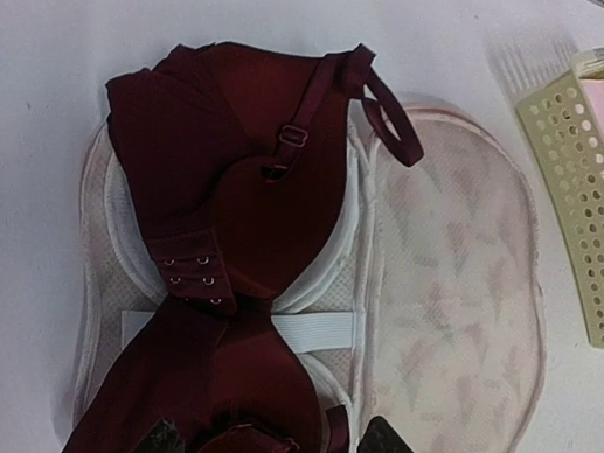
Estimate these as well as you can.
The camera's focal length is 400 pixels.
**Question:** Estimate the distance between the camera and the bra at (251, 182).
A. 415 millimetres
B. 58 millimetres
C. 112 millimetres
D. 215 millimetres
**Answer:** D

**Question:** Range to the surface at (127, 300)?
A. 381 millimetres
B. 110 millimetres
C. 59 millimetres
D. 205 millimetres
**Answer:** D

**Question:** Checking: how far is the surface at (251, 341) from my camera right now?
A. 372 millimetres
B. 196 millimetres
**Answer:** B

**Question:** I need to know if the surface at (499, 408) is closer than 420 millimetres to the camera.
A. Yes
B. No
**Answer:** A

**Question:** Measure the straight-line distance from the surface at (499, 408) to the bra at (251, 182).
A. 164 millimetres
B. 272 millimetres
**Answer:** B

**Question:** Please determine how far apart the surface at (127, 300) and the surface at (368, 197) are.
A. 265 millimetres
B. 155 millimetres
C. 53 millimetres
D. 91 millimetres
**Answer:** B

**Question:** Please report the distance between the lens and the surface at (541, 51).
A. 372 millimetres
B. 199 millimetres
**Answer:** A

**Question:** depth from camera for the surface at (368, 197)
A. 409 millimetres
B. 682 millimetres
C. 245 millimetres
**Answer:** C

